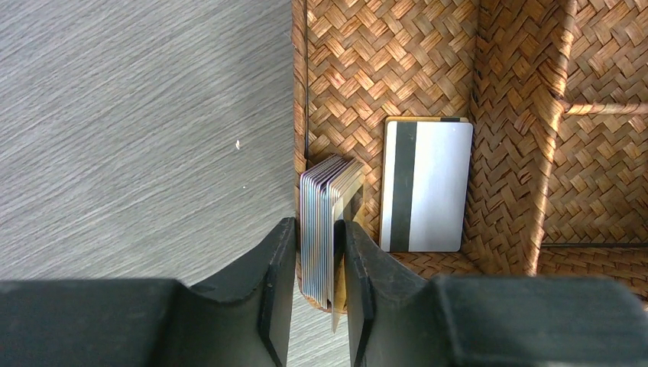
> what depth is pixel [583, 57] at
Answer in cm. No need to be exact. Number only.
20
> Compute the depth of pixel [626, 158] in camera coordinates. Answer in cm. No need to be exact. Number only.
21
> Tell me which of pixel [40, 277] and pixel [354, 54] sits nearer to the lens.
pixel [354, 54]
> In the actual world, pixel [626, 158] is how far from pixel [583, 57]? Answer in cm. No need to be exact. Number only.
7
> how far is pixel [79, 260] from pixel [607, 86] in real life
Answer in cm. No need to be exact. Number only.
36
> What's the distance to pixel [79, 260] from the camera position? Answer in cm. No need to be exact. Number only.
23
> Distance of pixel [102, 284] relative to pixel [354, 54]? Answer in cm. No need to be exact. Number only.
19
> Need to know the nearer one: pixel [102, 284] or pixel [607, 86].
pixel [102, 284]
